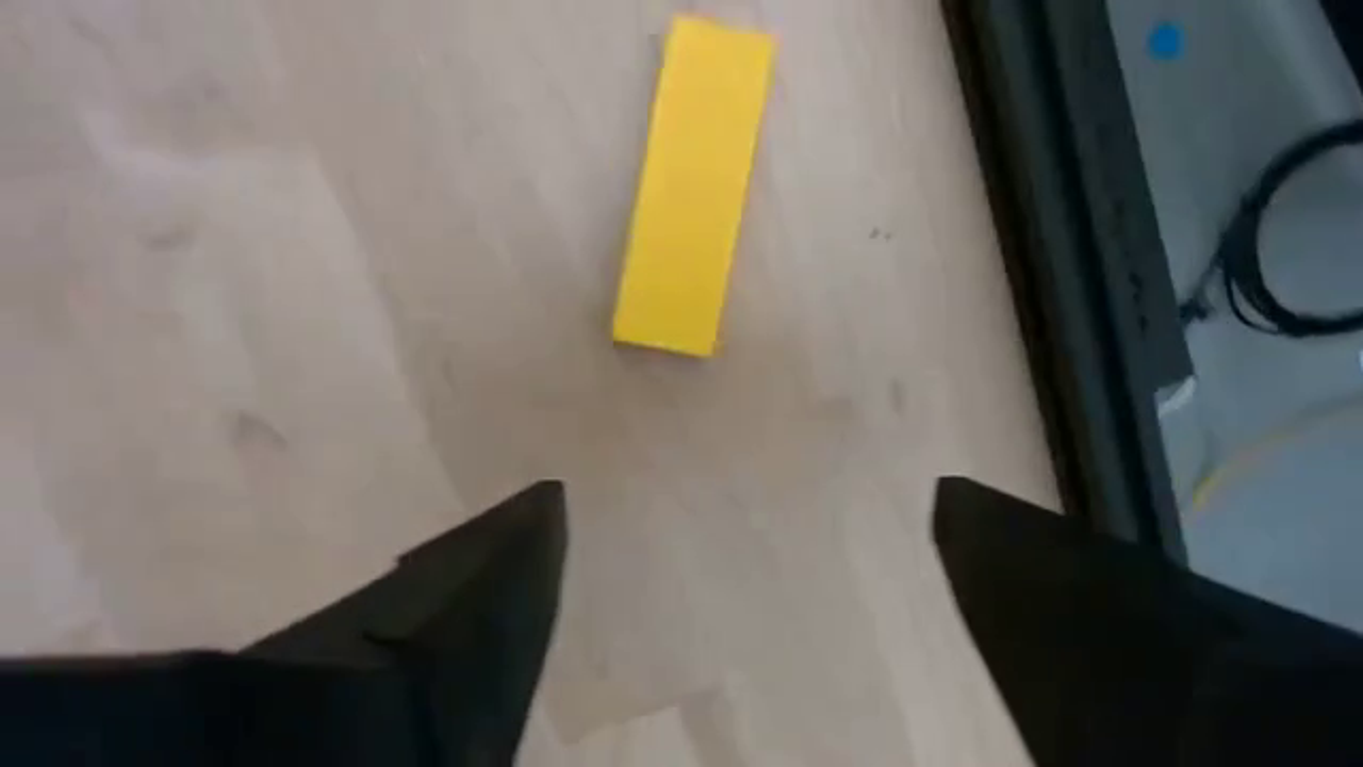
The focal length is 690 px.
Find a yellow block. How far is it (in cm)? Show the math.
Pixel: (716, 60)
Edges: (641, 176), (743, 196)
Apparent size = sqrt((743 - 641)**2 + (196 - 176)**2) = 104 px
Physical size ~ 2.5 cm
Depth = focal length * physical size / apparent size = 690 * 2.5 / 104 = 16.6 cm
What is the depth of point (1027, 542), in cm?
8.5
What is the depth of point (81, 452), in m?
0.171
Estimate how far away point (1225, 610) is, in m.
0.066
